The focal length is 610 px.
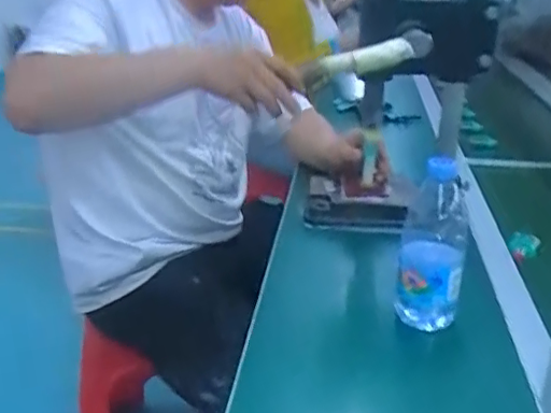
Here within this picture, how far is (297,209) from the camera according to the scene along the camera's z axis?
1.01m

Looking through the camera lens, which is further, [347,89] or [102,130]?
[347,89]

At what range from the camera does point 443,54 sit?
941 mm

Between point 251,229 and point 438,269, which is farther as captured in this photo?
point 251,229

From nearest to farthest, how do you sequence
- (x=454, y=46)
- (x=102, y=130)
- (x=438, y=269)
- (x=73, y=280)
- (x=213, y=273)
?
(x=438, y=269) < (x=102, y=130) < (x=454, y=46) < (x=73, y=280) < (x=213, y=273)

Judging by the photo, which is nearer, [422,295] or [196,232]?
[422,295]

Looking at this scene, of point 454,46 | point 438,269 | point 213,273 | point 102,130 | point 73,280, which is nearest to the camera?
point 438,269

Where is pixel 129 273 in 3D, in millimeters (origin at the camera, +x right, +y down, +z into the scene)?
(-250, 116, 1045)

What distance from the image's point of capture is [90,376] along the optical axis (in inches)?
50.10

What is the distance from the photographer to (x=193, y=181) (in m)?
1.06

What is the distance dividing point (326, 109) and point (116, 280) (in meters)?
0.81

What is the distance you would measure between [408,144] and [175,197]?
80.7cm

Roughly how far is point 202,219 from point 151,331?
23.5 cm

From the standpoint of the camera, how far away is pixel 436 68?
935 millimetres

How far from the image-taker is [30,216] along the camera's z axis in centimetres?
263.5

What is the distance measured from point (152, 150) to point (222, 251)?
38.3cm

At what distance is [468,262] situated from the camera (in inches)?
30.55

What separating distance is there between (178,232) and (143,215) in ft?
0.27

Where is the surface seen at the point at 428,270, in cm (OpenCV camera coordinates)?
(17.7, 7.4, 71.2)

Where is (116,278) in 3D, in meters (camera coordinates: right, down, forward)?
(-0.273, 0.123, 1.046)

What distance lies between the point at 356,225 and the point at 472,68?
29.9 cm

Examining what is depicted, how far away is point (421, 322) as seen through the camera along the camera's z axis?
2.370 ft

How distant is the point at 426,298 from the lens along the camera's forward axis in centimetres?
71.5
